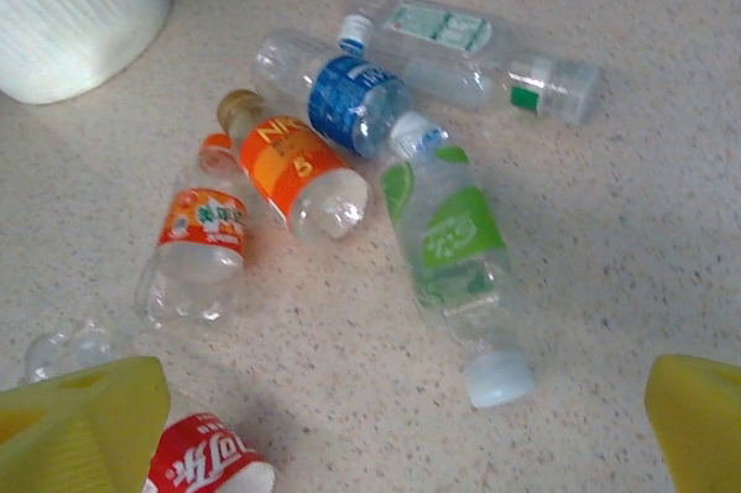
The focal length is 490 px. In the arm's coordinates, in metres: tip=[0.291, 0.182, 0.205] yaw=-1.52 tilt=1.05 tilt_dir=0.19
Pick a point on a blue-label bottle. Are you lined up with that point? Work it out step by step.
Blue-label bottle: pixel (353, 103)
Going straight down, the gripper lands at: (491, 464)
Error right in the picture ≈ -0.063 m
Error up in the picture ≈ 0.207 m
Picture right, in the arm's axes = (cos(yaw), sin(yaw)) = (cos(-1.52), sin(-1.52)) = (0.051, -0.999)
Picture up, in the arm's axes = (-sin(yaw), cos(yaw)) = (0.999, 0.051)
Move = error right × picture right + error up × picture up = -0.063 × (0.051, -0.999) + 0.207 × (0.999, 0.051) = (0.204, 0.073) m
New position = tip + move = (0.291, 0.182) + (0.204, 0.073) = (0.495, 0.255) m
Length of the move = √(0.204² + 0.073²) = 0.217 m
Lined up (within 0.02 m)? 0.217 ≥ 0.02, so no
